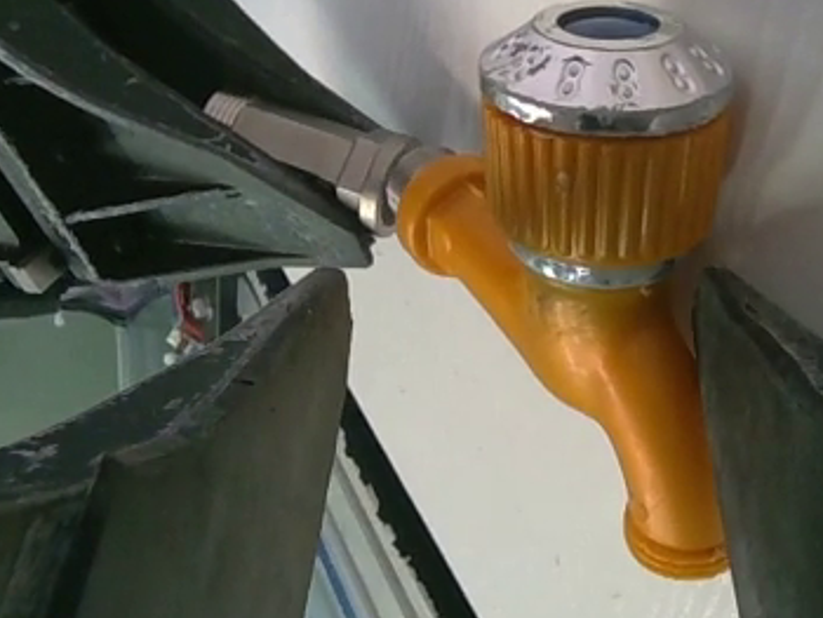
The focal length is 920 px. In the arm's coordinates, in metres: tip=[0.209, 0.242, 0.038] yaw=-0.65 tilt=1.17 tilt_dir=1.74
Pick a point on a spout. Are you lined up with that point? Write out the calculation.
Spout: pixel (610, 355)
Going straight down, the gripper lands at: (531, 282)
Gap right in the image ≈ 0.014 m
Gap up in the image ≈ -0.010 m
Image right, in the arm's axes = (cos(yaw), sin(yaw)) = (cos(-0.65), sin(-0.65)) = (0.796, -0.605)
Image up, in the arm's axes = (-sin(yaw), cos(yaw)) = (0.605, 0.796)
Move = gap right × image right + gap up × image up = 0.014 × (0.796, -0.605) + (-0.010) × (0.605, 0.796) = (0.005, -0.016) m
Target = tip + move = (0.209, 0.242) + (0.005, -0.016) = (0.214, 0.226) m
Distance to move = √(0.005² + (-0.016)²) = 0.017 m
Lined up (within 0.02 m)? 0.017 < 0.02, so yes
